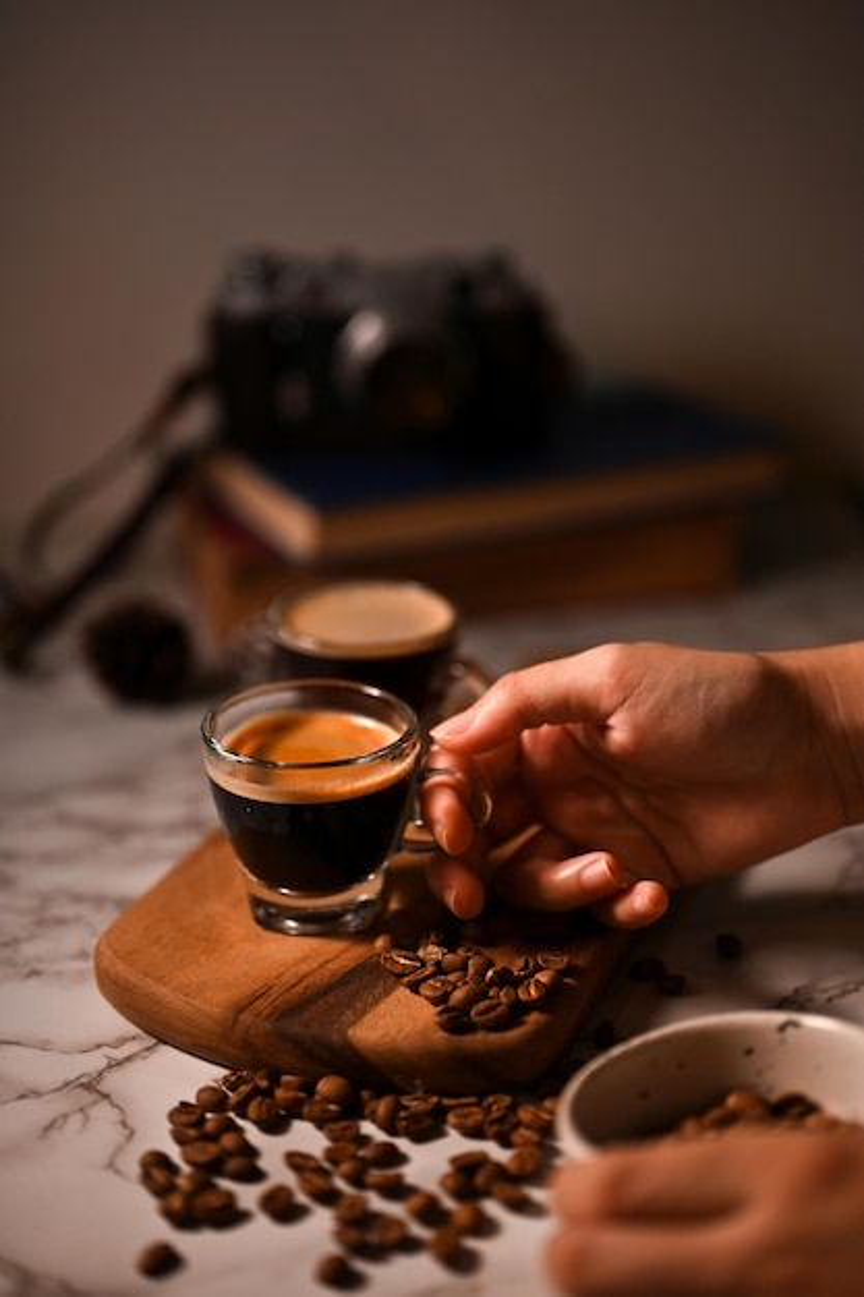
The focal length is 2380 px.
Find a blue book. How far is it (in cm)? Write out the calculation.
Location: (502, 487)
Edge pixels: (228, 512), (780, 450)
Span in the image = √((780 - 228)² + (512 - 450)²) = 555 px
Actual span ≈ 20.9 cm
Distance = focal length × actual span / span in the image = 2380 × 20.9 / 555 = 89.6 cm
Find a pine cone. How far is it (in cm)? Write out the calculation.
Location: (139, 653)
Edge pixels: (92, 620), (189, 686)
Span in the image = √((189 - 92)² + (686 - 620)²) = 117 px
Actual span ≈ 4.1 cm
Distance = focal length × actual span / span in the image = 2380 × 4.1 / 117 = 83.4 cm
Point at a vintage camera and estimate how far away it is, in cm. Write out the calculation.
Location: (382, 353)
Edge pixels: (212, 344), (572, 361)
Span in the image = √((572 - 212)² + (361 - 344)²) = 360 px
Actual span ≈ 13.6 cm
Distance = focal length × actual span / span in the image = 2380 × 13.6 / 360 = 89.9 cm
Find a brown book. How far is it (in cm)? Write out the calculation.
Location: (477, 566)
Edge pixels: (187, 570), (738, 558)
Span in the image = √((738 - 187)² + (570 - 558)²) = 551 px
Actual span ≈ 21.1 cm
Distance = focal length × actual span / span in the image = 2380 × 21.1 / 551 = 91.1 cm
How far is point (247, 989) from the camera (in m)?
0.648
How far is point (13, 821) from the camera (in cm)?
76.5
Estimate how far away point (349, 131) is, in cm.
95.5
